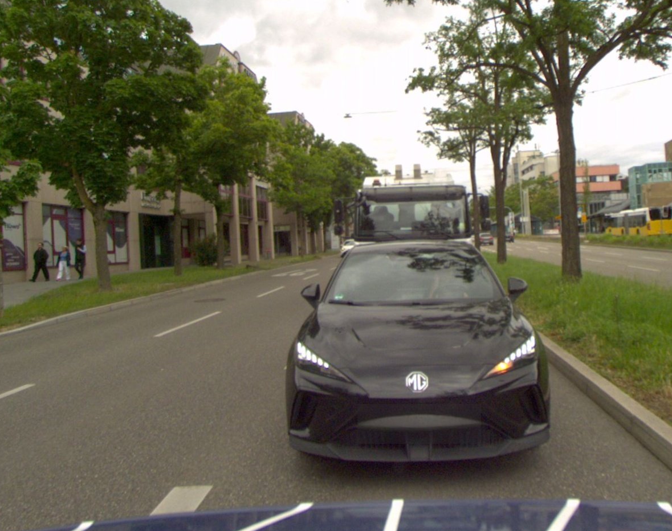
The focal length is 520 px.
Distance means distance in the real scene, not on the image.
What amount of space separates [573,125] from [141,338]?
401 inches

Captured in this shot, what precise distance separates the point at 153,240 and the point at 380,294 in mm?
32585

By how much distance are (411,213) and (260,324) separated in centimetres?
388

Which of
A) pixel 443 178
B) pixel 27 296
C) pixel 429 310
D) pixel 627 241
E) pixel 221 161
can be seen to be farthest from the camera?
pixel 627 241

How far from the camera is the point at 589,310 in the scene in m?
7.91

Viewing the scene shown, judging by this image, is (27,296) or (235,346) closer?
(235,346)

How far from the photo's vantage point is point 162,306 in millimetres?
15276

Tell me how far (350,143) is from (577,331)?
219 feet

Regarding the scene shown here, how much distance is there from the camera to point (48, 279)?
24.6 m

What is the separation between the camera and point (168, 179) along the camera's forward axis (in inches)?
926

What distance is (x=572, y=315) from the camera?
297 inches

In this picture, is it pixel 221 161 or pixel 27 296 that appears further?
pixel 221 161

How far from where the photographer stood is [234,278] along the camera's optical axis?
22730 millimetres

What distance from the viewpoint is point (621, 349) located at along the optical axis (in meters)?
5.58

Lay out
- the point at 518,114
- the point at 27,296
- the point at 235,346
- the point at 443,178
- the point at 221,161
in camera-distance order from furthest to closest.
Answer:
the point at 221,161 → the point at 27,296 → the point at 518,114 → the point at 443,178 → the point at 235,346

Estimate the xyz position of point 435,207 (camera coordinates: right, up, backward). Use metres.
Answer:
(2.13, 1.20, -10.44)

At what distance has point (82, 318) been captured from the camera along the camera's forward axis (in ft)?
41.6

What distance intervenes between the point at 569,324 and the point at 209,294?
12755mm

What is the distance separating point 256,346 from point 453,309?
4.50 m

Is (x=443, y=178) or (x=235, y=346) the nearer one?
(x=235, y=346)

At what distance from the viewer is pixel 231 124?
74.9 feet

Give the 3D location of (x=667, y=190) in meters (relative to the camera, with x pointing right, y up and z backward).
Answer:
(41.82, 9.46, -59.93)

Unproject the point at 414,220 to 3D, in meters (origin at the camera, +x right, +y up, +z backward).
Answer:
(1.75, 0.98, -10.86)
